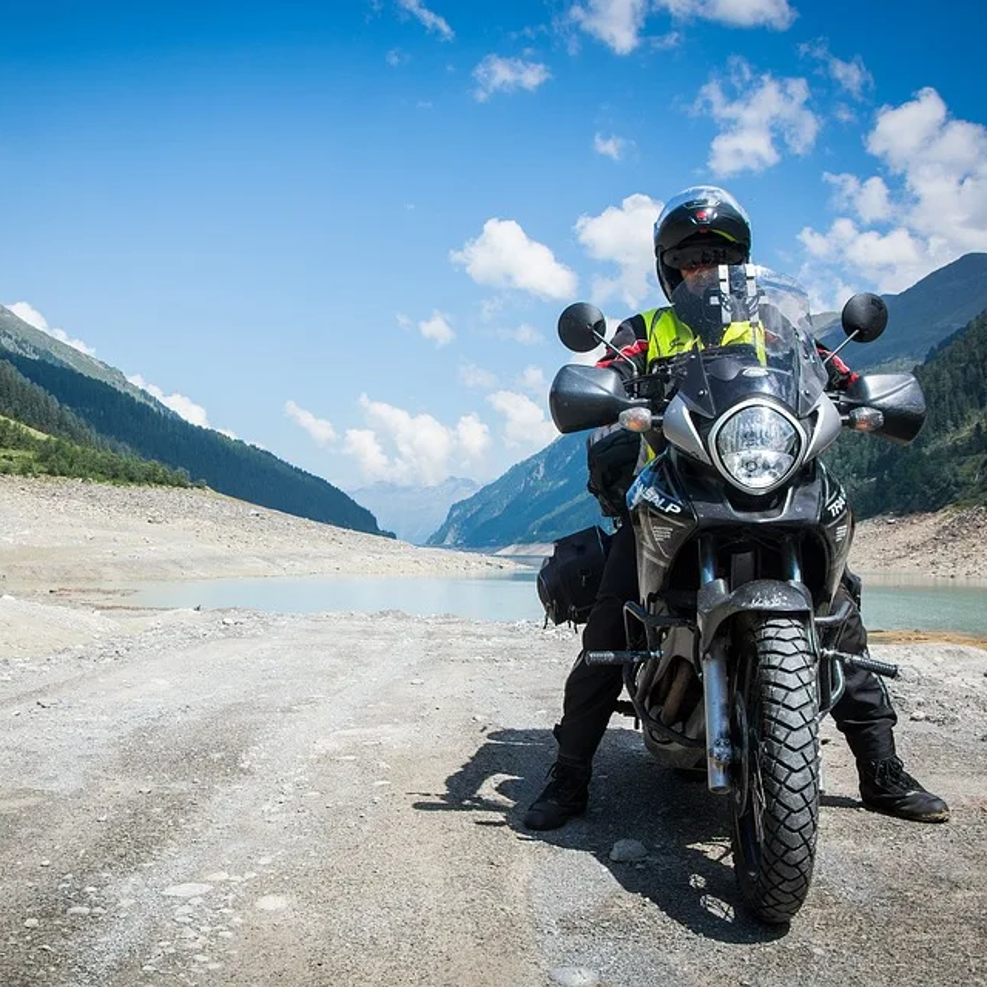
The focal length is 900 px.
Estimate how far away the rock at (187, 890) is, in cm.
339.8
